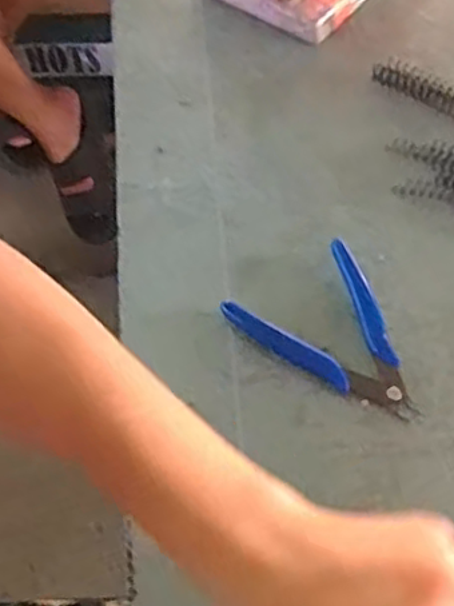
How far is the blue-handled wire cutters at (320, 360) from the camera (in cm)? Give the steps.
Opposite edges: (220, 304), (413, 414)
Actual span ≈ 13.1 cm
Span in pixels = sqrt((413 - 220)^2 + (414 - 304)^2) = 222 px
Focal length ≈ 810 px
Distance from the camera = focal length * actual span / span in pixels = 810 * 13.1 / 222 = 47.8 cm
